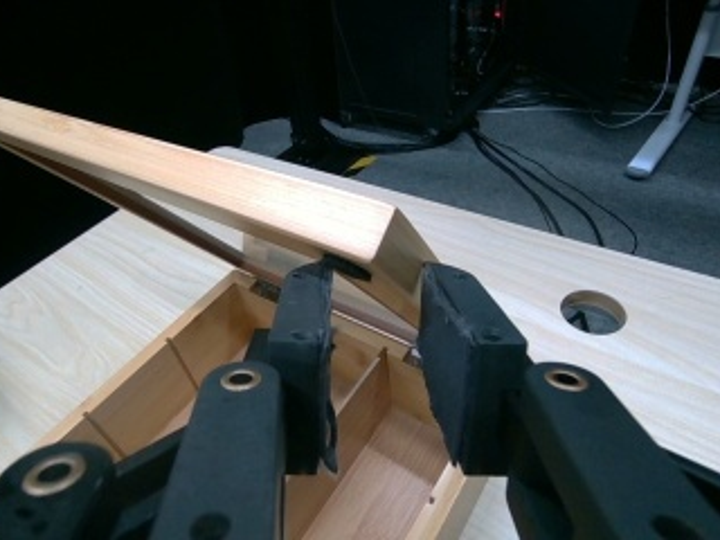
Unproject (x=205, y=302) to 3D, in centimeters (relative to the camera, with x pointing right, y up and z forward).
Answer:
(-11.5, -2.4, 35.9)

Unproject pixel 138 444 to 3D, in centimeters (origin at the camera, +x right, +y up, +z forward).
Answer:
(-16.1, -12.7, 34.5)

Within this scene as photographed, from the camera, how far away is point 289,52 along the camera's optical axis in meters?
1.532

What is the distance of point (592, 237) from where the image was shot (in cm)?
134.3

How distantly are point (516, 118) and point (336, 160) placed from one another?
0.702 m

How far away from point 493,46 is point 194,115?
120.0 centimetres

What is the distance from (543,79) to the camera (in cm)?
198.2

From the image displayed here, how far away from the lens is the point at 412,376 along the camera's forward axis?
31.6cm

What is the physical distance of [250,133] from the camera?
1.880 m

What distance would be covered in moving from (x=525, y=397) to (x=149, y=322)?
45.5 centimetres

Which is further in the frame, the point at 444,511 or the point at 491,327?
the point at 444,511

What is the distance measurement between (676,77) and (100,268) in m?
2.134

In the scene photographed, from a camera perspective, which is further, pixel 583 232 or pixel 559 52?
pixel 559 52

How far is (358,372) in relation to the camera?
351 mm

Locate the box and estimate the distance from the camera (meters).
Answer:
(185, 361), 0.360 meters

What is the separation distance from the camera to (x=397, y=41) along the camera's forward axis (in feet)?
5.415

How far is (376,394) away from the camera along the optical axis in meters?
0.327

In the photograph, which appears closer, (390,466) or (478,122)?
(390,466)
